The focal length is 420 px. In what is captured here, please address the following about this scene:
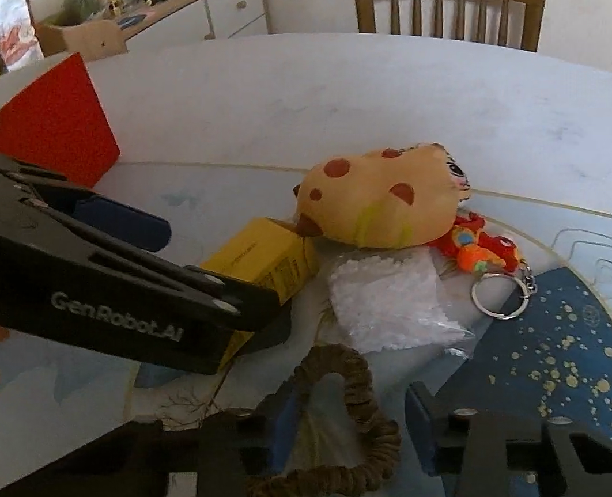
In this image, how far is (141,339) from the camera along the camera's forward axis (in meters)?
0.137

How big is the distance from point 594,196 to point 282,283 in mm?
217

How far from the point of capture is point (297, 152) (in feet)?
1.060

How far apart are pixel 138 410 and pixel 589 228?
0.275m

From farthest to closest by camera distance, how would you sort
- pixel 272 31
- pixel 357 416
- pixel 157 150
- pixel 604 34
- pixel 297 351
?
1. pixel 272 31
2. pixel 604 34
3. pixel 157 150
4. pixel 297 351
5. pixel 357 416

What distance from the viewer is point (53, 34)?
0.679 meters

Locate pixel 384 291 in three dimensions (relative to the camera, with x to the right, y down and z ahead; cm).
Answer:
(3.6, 1.9, 19.7)

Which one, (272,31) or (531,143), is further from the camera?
(272,31)

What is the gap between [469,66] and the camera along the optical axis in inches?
16.07

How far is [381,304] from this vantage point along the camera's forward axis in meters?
0.193

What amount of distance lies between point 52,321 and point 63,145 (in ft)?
0.819

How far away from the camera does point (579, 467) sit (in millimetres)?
58

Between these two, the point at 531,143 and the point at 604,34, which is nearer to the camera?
the point at 531,143

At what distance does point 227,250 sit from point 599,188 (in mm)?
250

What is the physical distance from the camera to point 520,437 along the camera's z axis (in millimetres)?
77

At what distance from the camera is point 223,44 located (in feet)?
1.869

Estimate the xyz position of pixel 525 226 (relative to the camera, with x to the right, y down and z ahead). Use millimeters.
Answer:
(130, -15, 236)

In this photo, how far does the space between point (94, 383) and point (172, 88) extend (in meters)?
0.379

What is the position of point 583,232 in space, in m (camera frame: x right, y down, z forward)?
(0.167, -0.014, 0.226)

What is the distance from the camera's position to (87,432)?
0.185 meters

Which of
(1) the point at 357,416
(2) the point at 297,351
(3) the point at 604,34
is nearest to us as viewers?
(1) the point at 357,416

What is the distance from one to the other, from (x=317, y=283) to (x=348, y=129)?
0.526 feet

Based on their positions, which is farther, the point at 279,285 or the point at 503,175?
the point at 503,175
